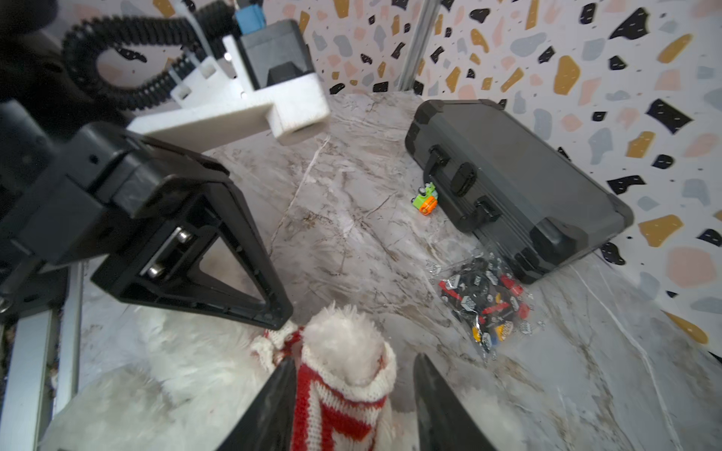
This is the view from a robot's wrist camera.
Q: Left/right offset of the small green-and-orange toy with respect to the end effector, in cm? No need to be exact. Spell it out.
A: Right: twelve centimetres.
Q: Does the grey case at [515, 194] lie left or right of the jaws?
A: Right.
Q: Estimate the camera's range to the small green-and-orange toy. Give it in cm. No need to be exact. Spell it out.
A: Forty-one centimetres.
Q: How far is the grey case in front of your fingers, counting only the direction they point, in cm? No need to be exact. Spell it out.
A: Twenty-six centimetres.
